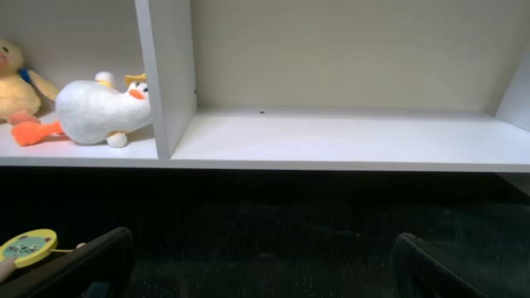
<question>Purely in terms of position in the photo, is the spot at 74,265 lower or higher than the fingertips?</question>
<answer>Lower.</answer>
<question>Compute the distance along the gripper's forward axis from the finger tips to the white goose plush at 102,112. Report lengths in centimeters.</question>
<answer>22.8</answer>
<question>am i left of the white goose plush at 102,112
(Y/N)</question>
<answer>N.</answer>
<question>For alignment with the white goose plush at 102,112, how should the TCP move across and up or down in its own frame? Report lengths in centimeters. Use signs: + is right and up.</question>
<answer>(-19.7, -3.8)</answer>
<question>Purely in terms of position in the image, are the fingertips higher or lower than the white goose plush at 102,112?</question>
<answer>Lower.</answer>
